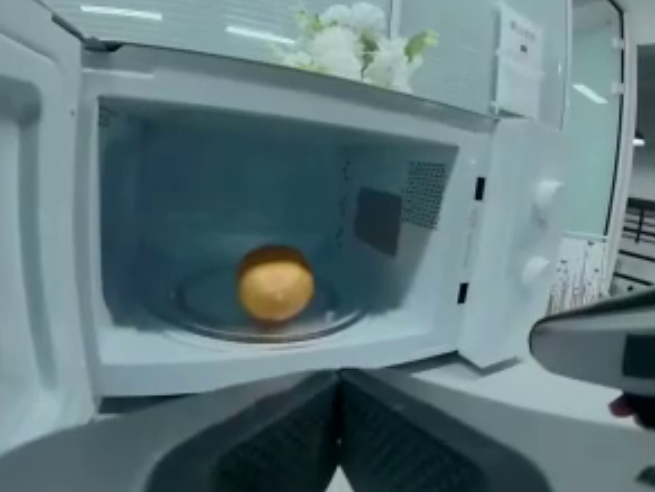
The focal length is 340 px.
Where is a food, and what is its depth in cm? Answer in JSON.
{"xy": [277, 288], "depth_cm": 25.9}
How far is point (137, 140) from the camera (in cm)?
38.0
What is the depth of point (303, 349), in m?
0.256
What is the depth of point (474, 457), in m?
0.057
